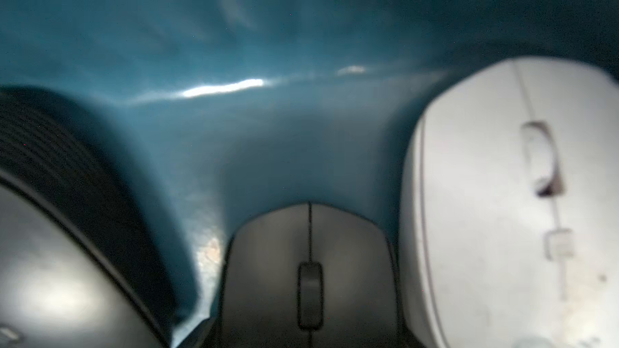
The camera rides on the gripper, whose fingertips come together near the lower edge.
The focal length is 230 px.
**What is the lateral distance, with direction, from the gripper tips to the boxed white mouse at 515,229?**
Compared with the fingertips, the boxed white mouse at 515,229 sits off to the side by 5.0 cm right.

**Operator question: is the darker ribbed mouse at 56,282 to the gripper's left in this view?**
yep

